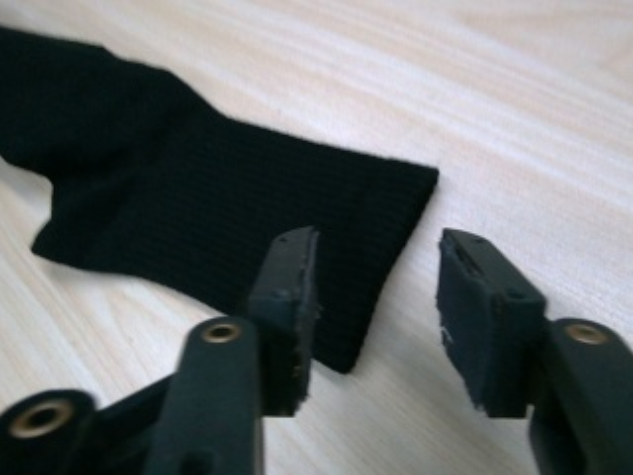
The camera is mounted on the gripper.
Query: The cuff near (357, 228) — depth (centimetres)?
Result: 14.2 cm
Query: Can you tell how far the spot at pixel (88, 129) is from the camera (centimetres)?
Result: 19.1 cm
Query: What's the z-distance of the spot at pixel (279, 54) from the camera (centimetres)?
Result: 19.8 cm
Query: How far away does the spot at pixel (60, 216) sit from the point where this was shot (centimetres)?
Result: 18.0 cm
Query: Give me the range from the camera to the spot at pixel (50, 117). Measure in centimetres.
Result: 19.8 cm
